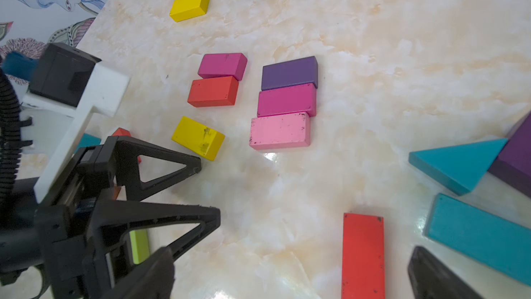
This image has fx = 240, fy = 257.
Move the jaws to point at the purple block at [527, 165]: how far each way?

Right: 5.7 in, up: 0.0 in

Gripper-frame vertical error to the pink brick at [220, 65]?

Up: 0.7 in

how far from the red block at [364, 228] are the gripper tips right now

4.1 in

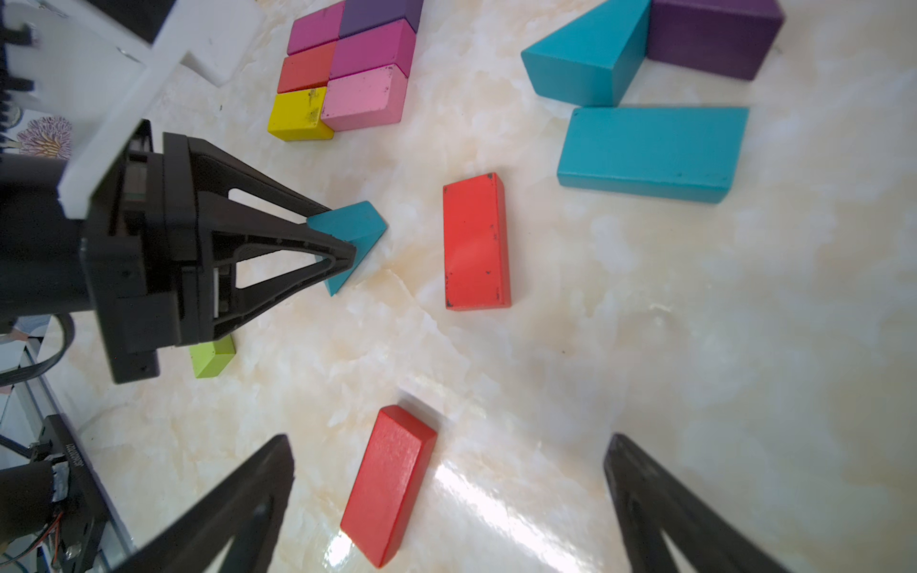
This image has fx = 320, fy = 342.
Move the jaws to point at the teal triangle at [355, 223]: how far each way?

Left: 2.3 in, up: 1.1 in

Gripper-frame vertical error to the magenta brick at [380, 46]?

Up: 4.7 in

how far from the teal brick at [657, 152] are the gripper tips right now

5.1 in

